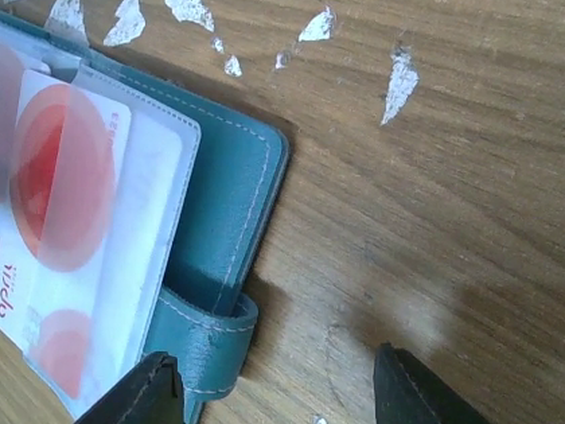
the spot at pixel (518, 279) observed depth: 0.096 m
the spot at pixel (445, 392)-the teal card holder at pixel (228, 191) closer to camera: The spot at pixel (445, 392)
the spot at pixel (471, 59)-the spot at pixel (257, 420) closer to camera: The spot at pixel (471, 59)
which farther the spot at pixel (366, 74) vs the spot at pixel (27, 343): The spot at pixel (27, 343)
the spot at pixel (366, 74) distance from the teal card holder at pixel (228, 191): 0.041 m
